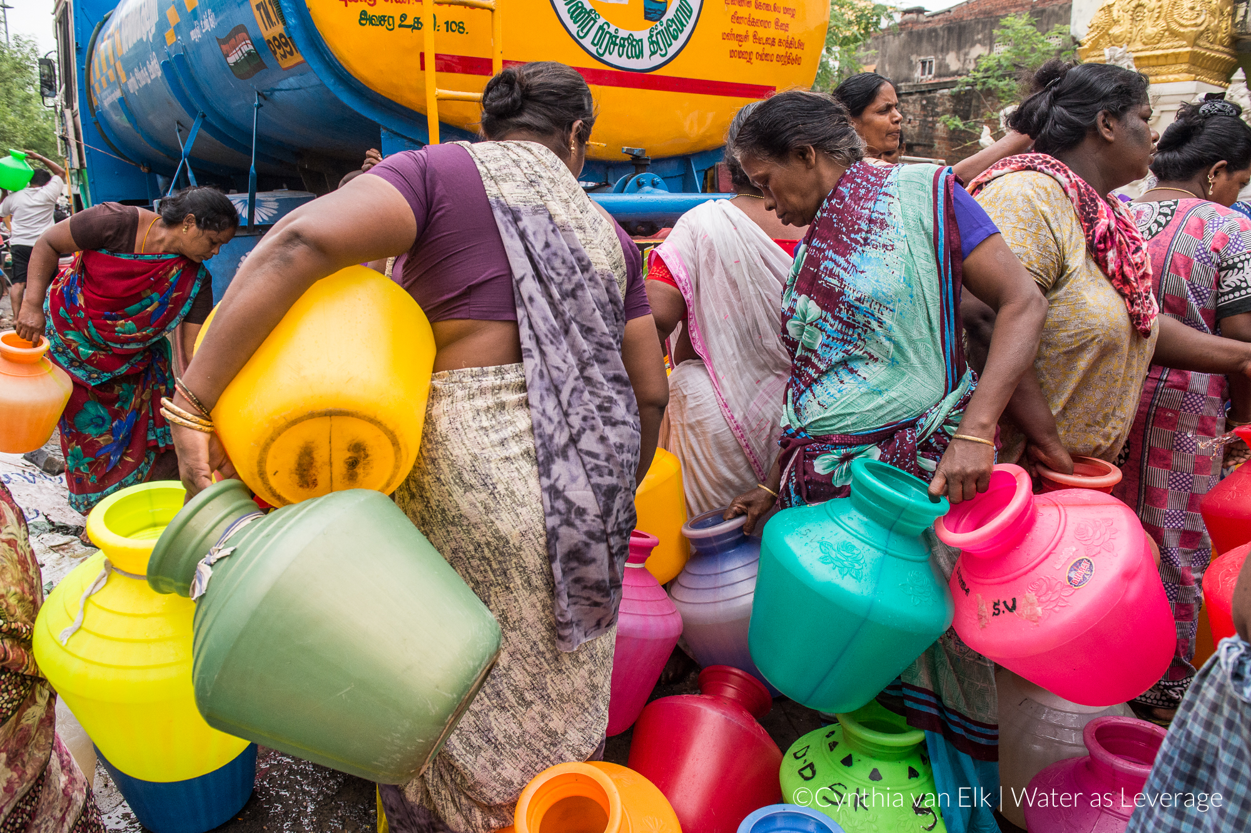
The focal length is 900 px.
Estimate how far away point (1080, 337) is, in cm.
150.8
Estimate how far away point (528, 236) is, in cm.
122.9
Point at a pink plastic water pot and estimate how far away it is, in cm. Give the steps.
Position in the image: (1059, 588)
Opposite edges: (967, 500), (1154, 681)
Span in pixels = sqrt((1154 - 967)^2 + (681 - 500)^2) = 260 px
Physical span ≈ 35.6 cm
Distance = focal length * physical span / span in pixels = 900 * 35.6 / 260 = 123.2 cm
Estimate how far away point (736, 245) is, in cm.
186.9
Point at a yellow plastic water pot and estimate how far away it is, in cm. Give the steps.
Position in the image: (131, 649)
Opposite edges: (104, 499), (156, 780)
Span in pixels = sqrt((156 - 104)^2 + (780 - 499)^2) = 286 px
Physical span ≈ 40.1 cm
Distance = focal length * physical span / span in pixels = 900 * 40.1 / 286 = 126.2 cm
